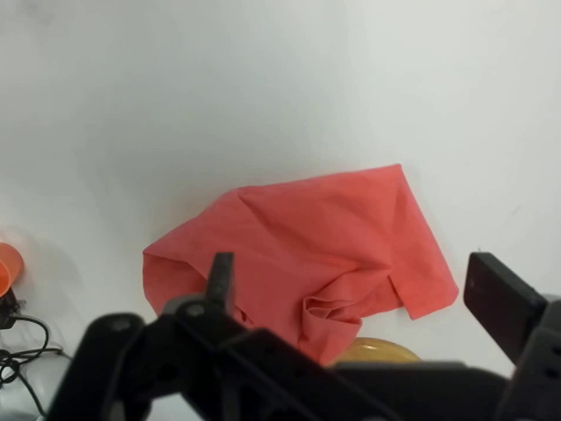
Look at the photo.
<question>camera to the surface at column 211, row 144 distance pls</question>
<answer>41.2 centimetres, roughly.</answer>
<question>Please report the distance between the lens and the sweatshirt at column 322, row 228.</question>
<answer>Maybe 42.4 centimetres.</answer>
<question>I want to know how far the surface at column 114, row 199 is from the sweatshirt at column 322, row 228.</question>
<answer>I get 22.2 centimetres.</answer>
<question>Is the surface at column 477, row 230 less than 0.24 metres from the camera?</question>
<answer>no</answer>
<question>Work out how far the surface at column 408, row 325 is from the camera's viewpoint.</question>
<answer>I'd estimate 50.5 centimetres.</answer>
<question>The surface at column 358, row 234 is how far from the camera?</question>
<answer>The surface at column 358, row 234 sits about 42.9 centimetres away.</answer>
